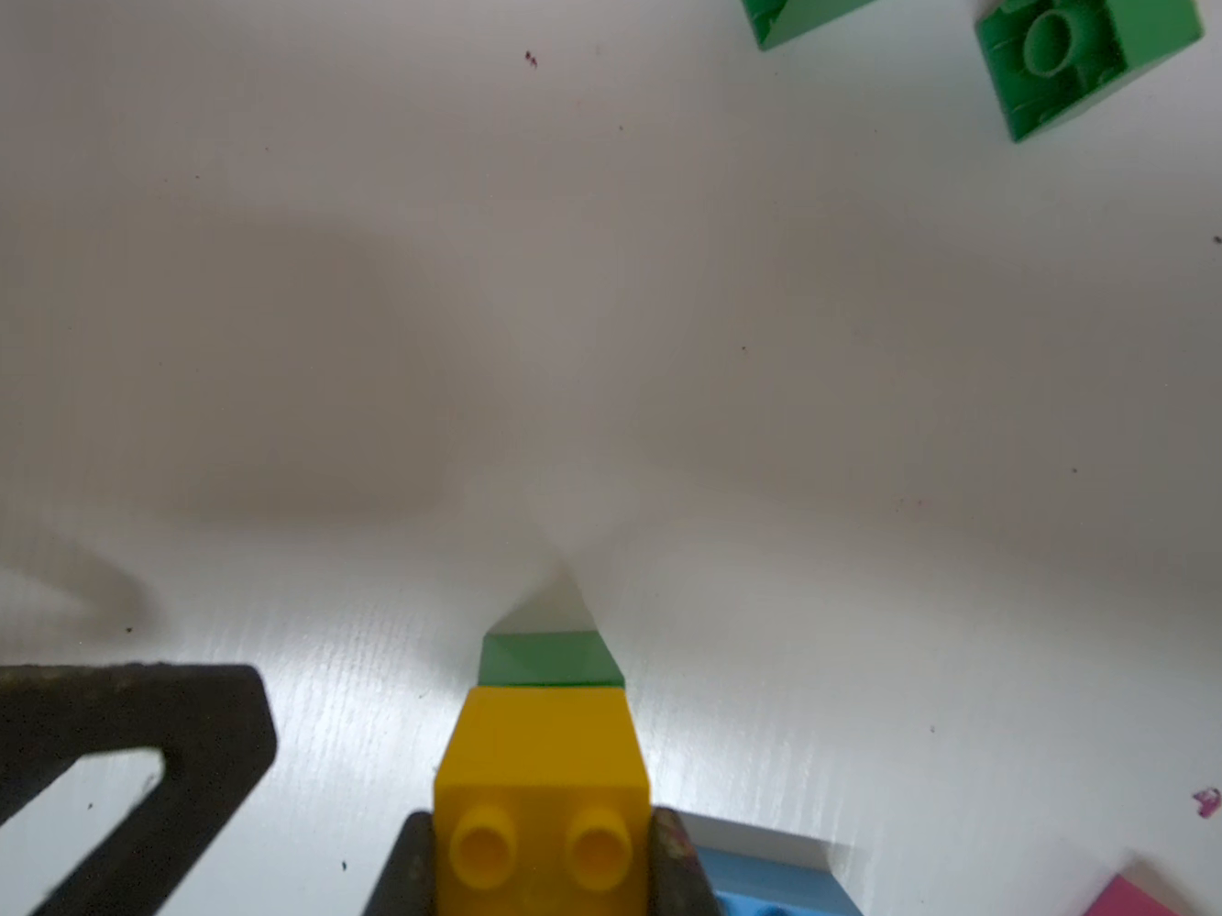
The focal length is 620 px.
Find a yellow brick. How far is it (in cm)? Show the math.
Position in the image: (544, 788)
Edge pixels: (436, 848), (645, 848)
Apparent size = 645 - 436 = 209 px
Physical size ≈ 2.9 cm
Depth = focal length · physical size / apparent size = 620 · 2.9 / 209 = 8.6 cm
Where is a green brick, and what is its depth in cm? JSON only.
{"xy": [1087, 24], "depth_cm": 14.8}
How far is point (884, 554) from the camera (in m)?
0.172
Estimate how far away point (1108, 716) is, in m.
0.177
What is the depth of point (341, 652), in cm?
16.4
